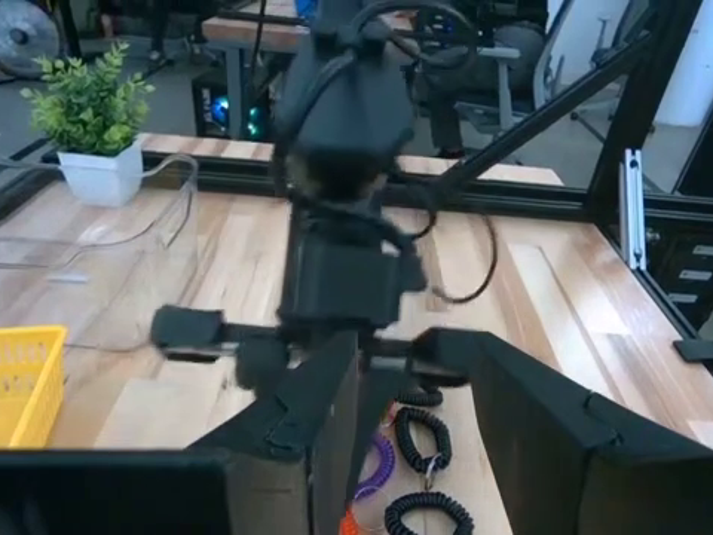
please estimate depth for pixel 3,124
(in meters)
Approx. 2.909 m.
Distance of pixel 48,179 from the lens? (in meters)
Approx. 0.609 m.
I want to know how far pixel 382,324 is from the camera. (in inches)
Approx. 8.8 in.
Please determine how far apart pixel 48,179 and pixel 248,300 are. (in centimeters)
Approx. 35.1 cm.
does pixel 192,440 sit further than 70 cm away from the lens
No.
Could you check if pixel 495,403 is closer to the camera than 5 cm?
No.
